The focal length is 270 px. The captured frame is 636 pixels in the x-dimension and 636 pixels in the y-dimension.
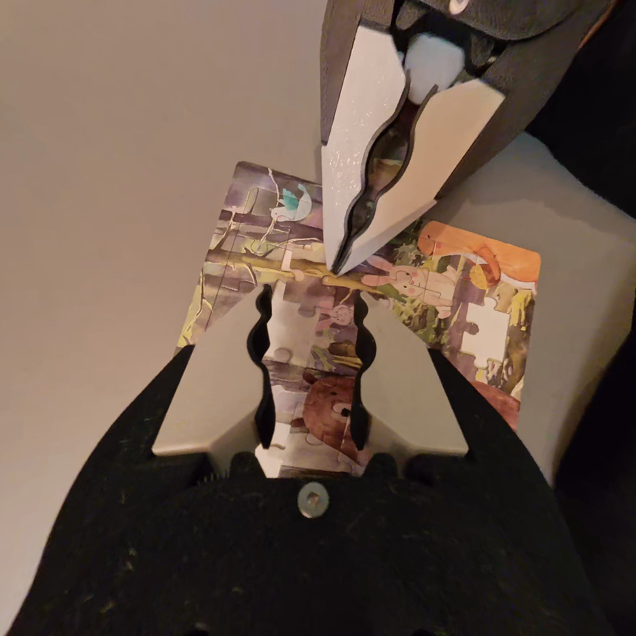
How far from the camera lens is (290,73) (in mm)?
182

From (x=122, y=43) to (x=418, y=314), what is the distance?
257mm

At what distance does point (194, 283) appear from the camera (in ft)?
0.523

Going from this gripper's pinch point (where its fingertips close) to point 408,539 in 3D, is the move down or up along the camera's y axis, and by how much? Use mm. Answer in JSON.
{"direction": "down", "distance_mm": 52}

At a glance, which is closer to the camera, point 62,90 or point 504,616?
point 504,616

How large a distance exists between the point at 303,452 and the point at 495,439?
116mm

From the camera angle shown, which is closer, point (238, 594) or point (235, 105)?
point (238, 594)

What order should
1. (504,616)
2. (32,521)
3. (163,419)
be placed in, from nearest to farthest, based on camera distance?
(504,616) → (163,419) → (32,521)

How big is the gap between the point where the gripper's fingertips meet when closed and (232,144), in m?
0.113

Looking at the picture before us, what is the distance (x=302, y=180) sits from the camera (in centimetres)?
17.4

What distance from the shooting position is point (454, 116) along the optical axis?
0.350 feet

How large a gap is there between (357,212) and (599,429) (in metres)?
0.207

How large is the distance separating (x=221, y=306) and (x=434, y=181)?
12.9 centimetres

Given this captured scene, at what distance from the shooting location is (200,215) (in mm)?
164

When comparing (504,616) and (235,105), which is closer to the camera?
(504,616)

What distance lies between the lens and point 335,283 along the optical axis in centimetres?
16.9

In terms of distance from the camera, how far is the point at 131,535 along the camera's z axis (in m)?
0.046

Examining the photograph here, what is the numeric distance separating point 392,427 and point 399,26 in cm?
13.9

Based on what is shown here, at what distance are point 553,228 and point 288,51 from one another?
0.733 ft

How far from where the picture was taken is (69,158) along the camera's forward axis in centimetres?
15.9

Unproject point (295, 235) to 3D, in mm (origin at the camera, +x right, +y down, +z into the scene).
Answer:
(-14, -53, 170)

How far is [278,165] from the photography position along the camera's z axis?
0.570 ft

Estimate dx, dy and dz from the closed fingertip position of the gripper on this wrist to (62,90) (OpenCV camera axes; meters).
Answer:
(-0.156, -0.124, 0.010)

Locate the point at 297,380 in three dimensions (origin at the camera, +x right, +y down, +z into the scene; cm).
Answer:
(-1.2, 3.7, 16.0)

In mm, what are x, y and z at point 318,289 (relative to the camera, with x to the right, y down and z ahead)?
(1, -18, 167)

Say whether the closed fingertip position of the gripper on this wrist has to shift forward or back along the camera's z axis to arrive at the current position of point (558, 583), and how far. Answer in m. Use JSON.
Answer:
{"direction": "back", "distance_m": 0.109}

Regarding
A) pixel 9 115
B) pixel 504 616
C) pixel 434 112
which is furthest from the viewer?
pixel 9 115
